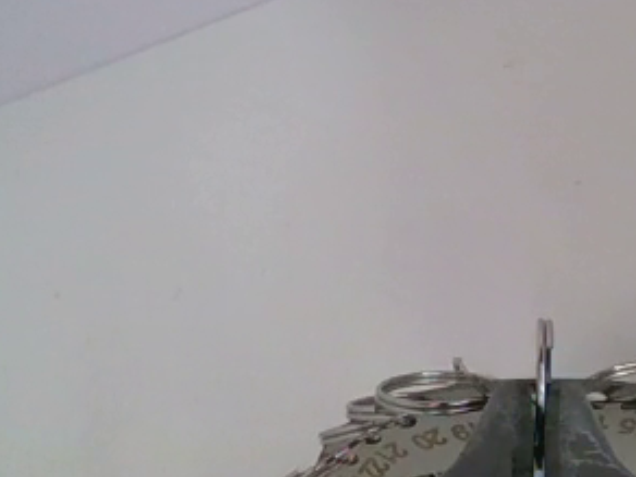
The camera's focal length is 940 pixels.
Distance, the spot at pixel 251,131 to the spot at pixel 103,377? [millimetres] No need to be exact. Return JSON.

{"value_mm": 175}

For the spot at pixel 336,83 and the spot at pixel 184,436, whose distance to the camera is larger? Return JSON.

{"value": "spot at pixel 336,83"}

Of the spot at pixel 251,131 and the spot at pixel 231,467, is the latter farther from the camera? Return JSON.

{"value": false}

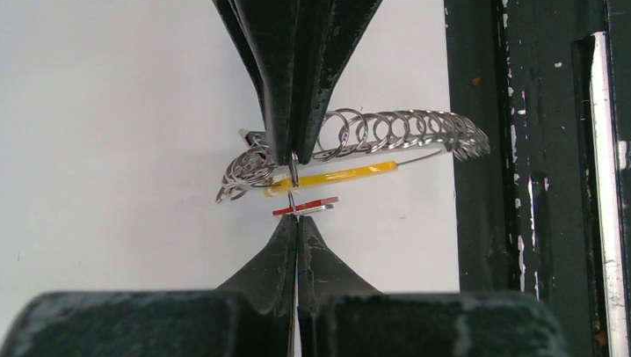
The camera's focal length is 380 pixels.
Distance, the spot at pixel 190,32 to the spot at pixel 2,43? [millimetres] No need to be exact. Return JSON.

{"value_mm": 315}

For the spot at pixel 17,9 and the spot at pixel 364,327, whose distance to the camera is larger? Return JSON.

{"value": "spot at pixel 17,9"}

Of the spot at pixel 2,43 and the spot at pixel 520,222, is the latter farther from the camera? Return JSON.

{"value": false}

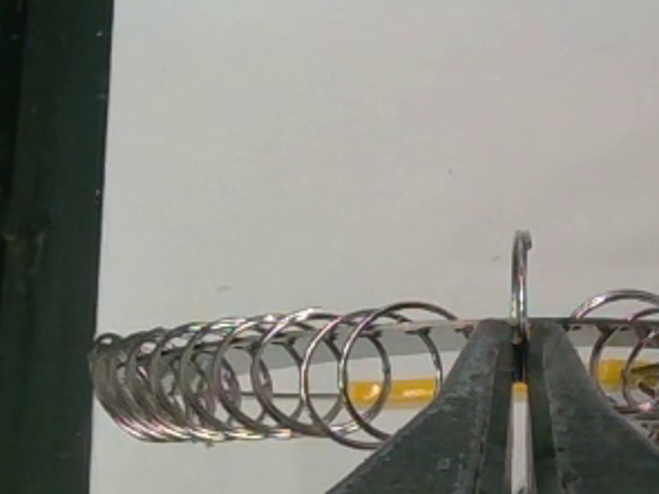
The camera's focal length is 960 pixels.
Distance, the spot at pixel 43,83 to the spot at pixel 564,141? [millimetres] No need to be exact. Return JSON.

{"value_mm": 192}

